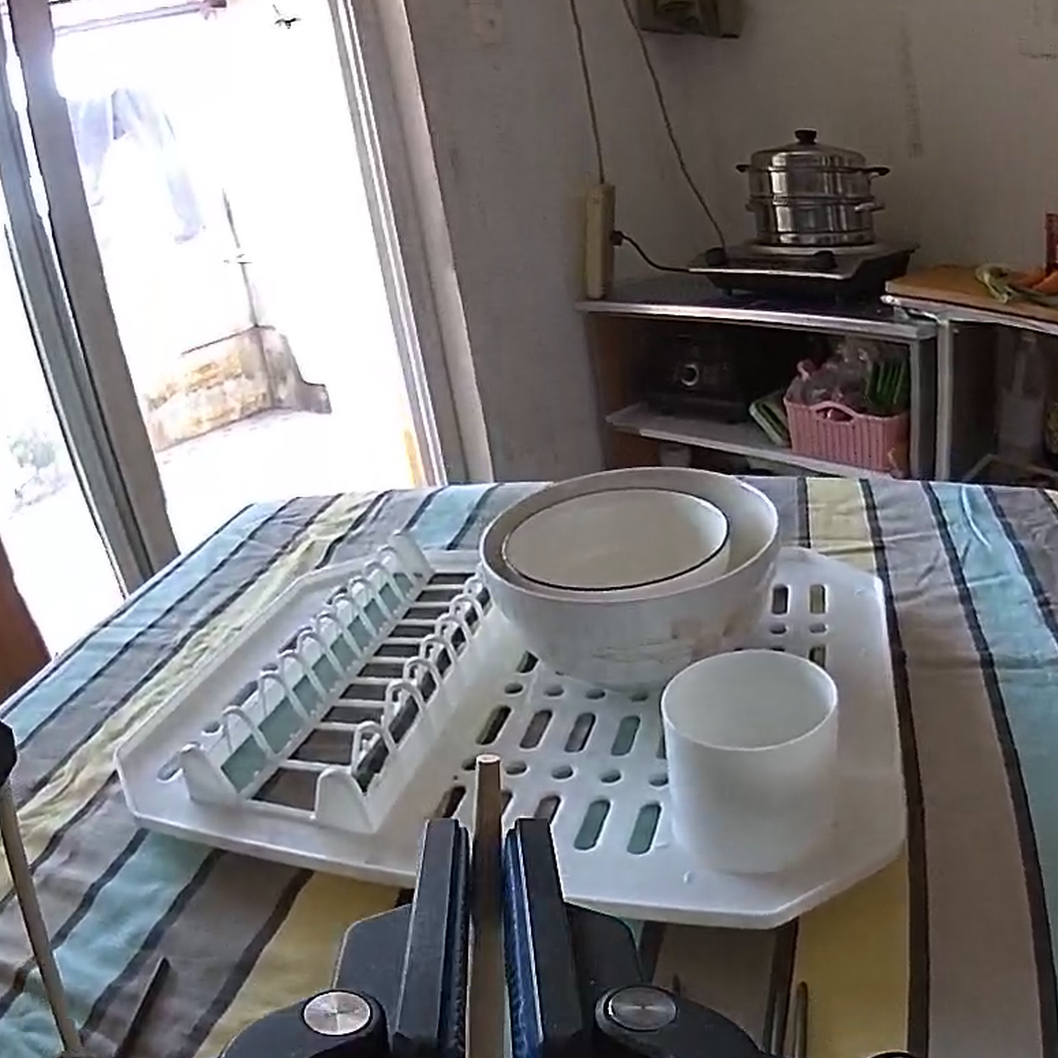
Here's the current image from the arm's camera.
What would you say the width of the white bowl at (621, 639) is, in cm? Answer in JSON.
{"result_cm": 13.4}
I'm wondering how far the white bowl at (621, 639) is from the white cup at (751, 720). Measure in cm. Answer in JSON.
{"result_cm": 7.7}
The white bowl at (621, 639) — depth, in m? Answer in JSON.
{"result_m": 0.378}
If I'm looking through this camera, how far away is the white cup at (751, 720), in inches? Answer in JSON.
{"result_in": 12.7}
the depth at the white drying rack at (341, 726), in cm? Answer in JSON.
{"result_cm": 44.7}
